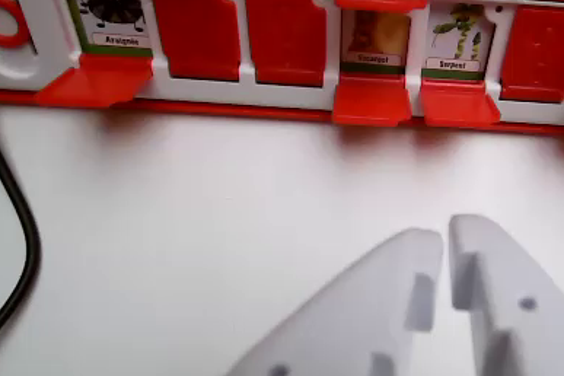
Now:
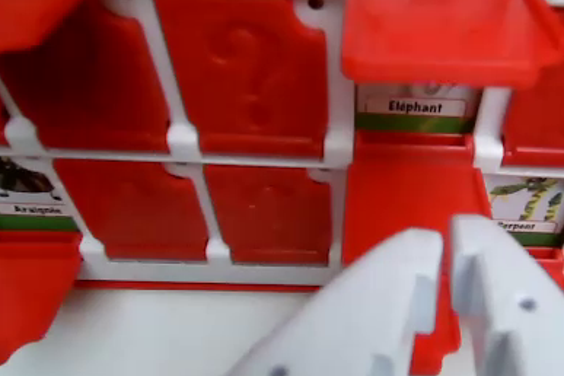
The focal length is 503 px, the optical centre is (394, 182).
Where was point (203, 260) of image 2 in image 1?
[236, 78]
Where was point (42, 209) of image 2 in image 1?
[125, 40]
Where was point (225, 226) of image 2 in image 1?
[253, 45]
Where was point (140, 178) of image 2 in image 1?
out of view
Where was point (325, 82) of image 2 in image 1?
out of view
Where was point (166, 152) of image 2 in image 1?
out of view
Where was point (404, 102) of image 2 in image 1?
out of view
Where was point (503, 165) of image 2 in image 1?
out of view
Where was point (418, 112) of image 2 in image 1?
out of view
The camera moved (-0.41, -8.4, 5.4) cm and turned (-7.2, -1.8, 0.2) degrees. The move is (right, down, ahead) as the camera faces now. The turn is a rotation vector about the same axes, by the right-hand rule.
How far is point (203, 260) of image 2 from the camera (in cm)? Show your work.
Same point in image 1: (236, 78)
Lens distortion: small
Without the rotation = (236, 78) rotated by (7.2, 1.8, -0.2) degrees = (248, 12)
Shift in y = 12 - 260 = -248 px
Pixels from centre = 12 - 182 = -170 px
Depth = (focal length * move down - pixels from centre * move ahead) / shift = (503 * (-8.4) - (-170) * 5.4) / (-248) = (-4225.2 - (-918)) / (-248) = -3307.2 / (-248) = 13.3 cm
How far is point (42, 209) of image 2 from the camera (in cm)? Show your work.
Same point in image 1: (125, 40)
Lens distortion: small
Without the rotation = (125, 40) rotated by (7.2, 1.8, -0.2) degrees = (133, -27)
Shift in y = -27 - 209 = -236 px
Pixels from centre = -27 - 182 = -209 px
Depth = (focal length * move down - pixels from centre * move ahead) / shift = (503 * (-8.4) - (-209) * 5.4) / (-236) = (-4225.2 - (-1128.6)) / (-236) = -3096.6 / (-236) = 13.1 cm
